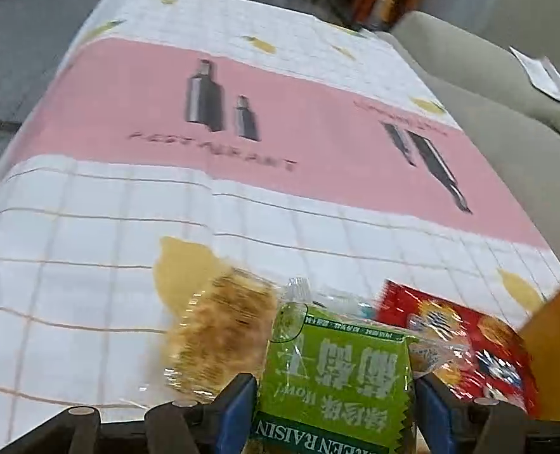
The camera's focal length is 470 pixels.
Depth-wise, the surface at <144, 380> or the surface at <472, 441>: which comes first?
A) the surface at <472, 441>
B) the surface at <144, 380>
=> A) the surface at <472, 441>
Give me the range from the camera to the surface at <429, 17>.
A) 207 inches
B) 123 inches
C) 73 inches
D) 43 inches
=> D) 43 inches
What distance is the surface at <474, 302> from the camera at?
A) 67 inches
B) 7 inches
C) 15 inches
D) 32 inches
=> C) 15 inches
